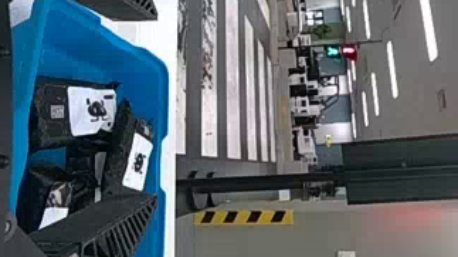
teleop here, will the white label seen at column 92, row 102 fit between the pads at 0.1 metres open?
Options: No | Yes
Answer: Yes
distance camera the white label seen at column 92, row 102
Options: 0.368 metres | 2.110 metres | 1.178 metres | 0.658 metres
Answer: 0.368 metres
